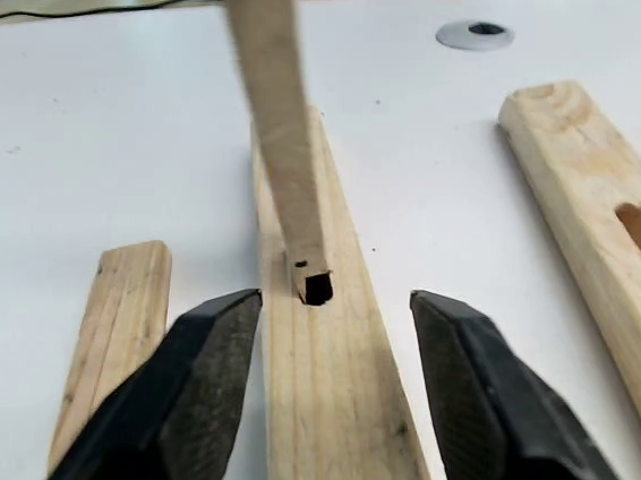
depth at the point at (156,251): 14.3 cm.
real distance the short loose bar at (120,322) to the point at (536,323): 14.6 cm.
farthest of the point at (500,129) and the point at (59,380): The point at (500,129).
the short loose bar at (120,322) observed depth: 12.1 cm.
